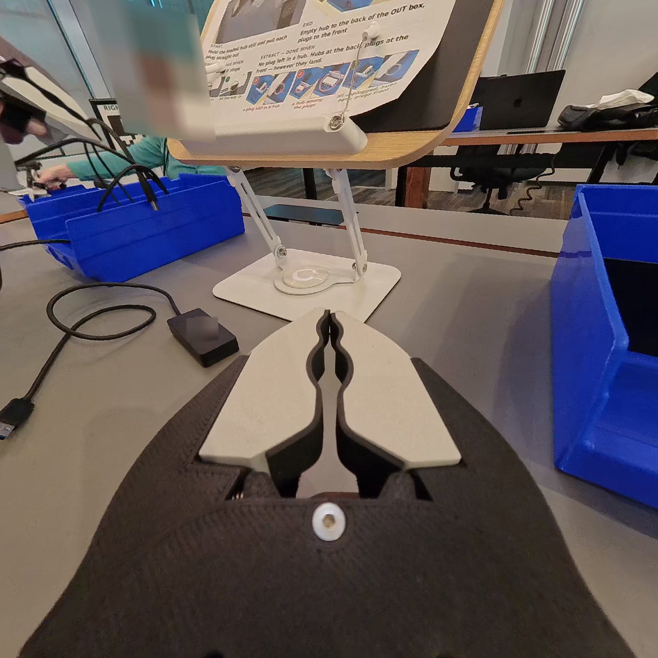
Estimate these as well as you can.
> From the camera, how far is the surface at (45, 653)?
Roughly 4cm from the viewpoint.
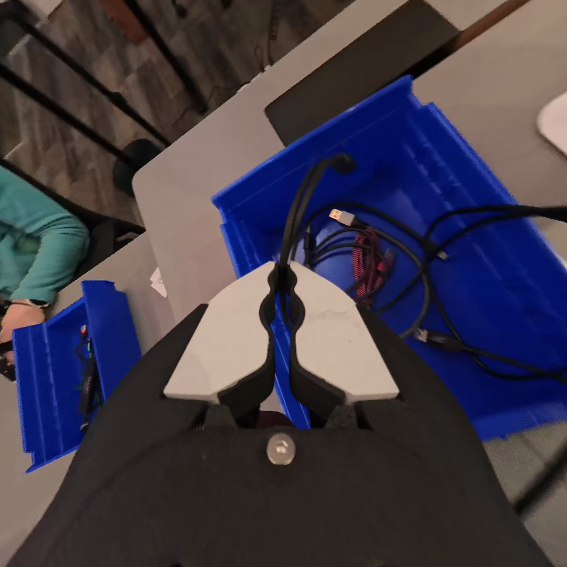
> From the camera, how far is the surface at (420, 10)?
Roughly 32cm from the viewpoint.
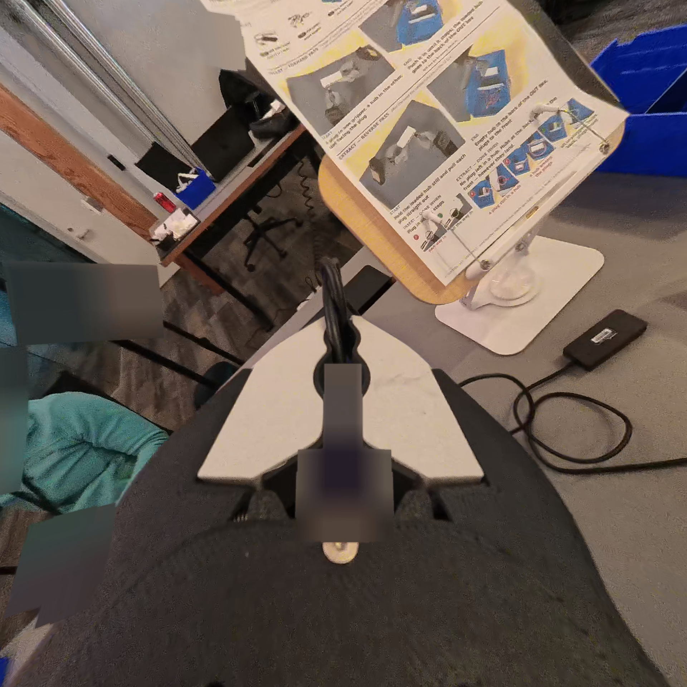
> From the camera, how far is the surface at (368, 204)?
Roughly 34cm from the viewpoint.
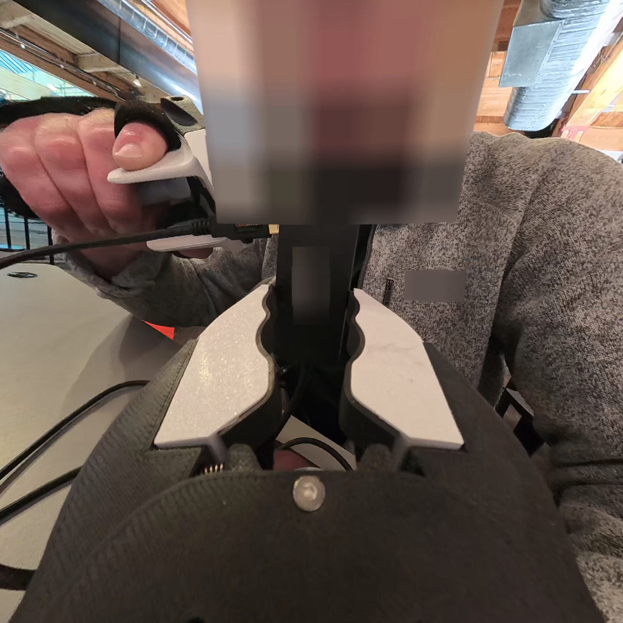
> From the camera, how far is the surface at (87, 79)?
Roughly 492cm from the viewpoint.
